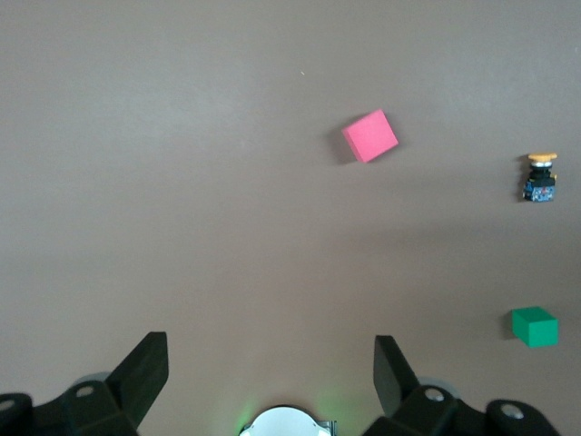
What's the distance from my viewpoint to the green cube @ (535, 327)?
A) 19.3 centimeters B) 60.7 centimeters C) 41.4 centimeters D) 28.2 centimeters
B
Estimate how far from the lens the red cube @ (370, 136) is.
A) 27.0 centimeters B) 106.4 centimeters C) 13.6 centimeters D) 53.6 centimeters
D
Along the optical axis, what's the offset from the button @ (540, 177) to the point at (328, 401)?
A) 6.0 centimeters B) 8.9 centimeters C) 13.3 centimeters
C
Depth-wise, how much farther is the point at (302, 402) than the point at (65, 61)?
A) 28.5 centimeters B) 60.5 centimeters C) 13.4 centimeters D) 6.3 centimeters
C
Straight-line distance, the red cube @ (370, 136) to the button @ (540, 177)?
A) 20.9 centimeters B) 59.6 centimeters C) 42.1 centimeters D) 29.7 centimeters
D
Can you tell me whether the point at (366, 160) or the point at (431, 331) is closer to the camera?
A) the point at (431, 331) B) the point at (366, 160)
B
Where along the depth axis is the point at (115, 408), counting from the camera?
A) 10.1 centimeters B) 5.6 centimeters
A
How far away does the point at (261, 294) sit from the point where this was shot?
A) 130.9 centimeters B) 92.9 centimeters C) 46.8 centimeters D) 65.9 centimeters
D
